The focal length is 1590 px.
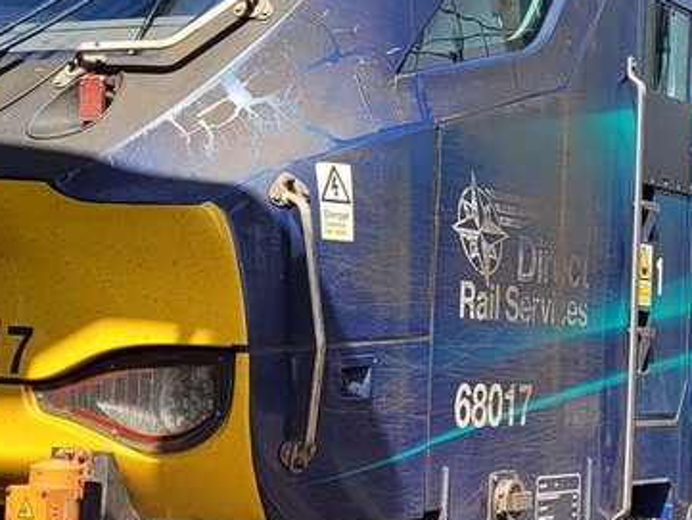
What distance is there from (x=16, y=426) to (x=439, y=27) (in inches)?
62.4

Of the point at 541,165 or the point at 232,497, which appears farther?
the point at 541,165

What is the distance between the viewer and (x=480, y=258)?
14.6 ft

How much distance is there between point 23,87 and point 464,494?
1607 millimetres

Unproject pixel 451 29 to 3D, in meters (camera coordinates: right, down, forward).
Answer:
(0.30, -0.65, 4.51)

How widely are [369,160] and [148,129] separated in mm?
572

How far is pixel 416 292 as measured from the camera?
4181 mm

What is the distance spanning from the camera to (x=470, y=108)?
4.45 meters

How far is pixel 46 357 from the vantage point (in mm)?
3920

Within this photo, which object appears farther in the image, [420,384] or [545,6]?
[545,6]

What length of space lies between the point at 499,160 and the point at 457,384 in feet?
2.22

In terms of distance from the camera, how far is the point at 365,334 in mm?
4021

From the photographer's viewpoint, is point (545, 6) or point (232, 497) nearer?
point (232, 497)

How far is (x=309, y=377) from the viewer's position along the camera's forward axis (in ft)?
12.7

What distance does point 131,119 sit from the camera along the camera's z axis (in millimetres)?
3894

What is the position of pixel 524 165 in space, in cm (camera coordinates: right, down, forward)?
(53, -28, 469)

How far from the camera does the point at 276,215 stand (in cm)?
384

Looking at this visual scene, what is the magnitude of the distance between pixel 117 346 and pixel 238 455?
389mm

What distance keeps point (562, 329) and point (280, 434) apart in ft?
4.47

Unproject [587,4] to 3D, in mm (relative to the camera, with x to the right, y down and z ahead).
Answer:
(786, -832, 5125)

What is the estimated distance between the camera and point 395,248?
411 centimetres
